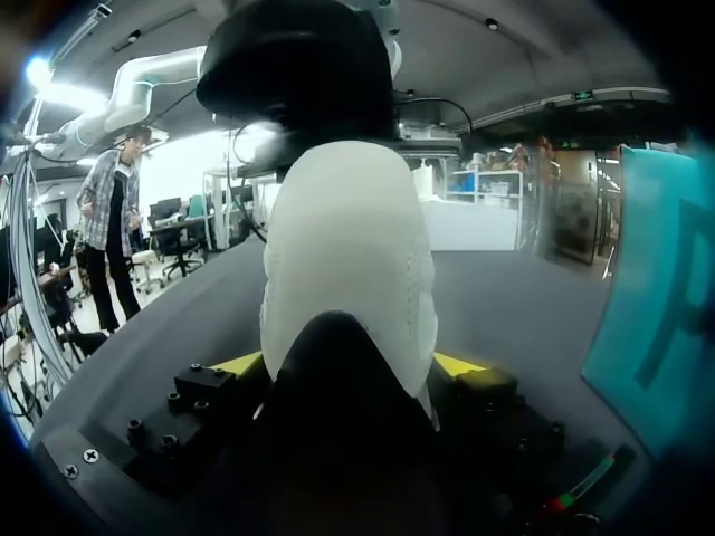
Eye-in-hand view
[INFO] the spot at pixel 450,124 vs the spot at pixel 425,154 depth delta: 13.3 feet
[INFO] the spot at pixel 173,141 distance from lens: 10.1 feet
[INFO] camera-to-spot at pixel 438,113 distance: 13.3 feet
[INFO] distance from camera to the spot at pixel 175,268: 9.6 feet
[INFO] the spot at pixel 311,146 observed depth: 0.4 feet
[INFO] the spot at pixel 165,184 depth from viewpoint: 11.2 feet
